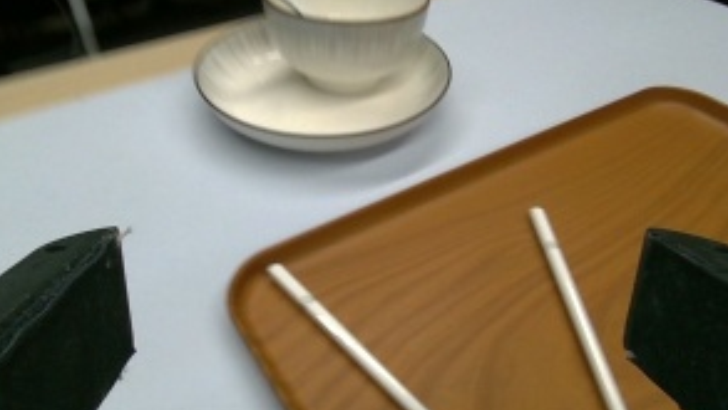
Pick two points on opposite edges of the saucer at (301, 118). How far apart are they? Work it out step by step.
Real span ≈ 16.7 cm
Edges: (193, 76), (436, 102)
Span in pixels = sqrt((436 - 193)^2 + (102 - 76)^2) = 244 px
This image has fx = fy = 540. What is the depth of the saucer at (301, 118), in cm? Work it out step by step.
Distance from the camera = focal length * real span / span in pixels = 540 * 16.7 / 244 = 37.0 cm
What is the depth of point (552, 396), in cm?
23.8
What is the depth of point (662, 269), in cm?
8.5
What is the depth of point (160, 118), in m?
0.390
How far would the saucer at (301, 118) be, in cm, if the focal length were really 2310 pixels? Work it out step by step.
Distance from the camera = focal length * real span / span in pixels = 2310 * 16.7 / 244 = 158.1 cm
